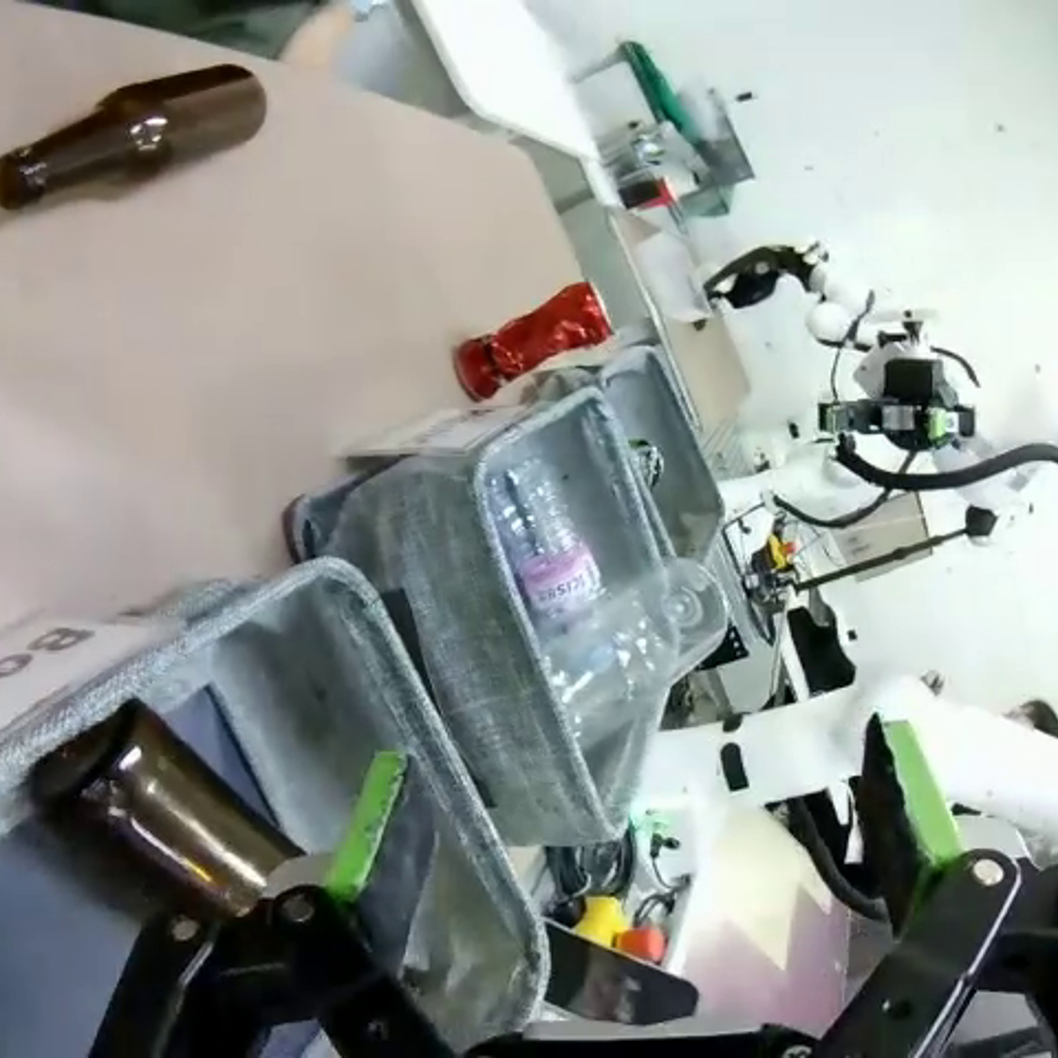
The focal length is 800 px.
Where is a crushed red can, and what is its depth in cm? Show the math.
Position in the image: (571, 320)
Opposite edges: (459, 376), (599, 306)
Size in pixels = √((599 - 459)² + (376 - 306)²) = 157 px
True size ≈ 12.4 cm
Distance from the camera = focal length · true size / size in pixels = 800 · 12.4 / 157 = 63.2 cm
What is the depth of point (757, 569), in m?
2.148
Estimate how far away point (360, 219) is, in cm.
56.0
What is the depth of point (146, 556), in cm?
32.2
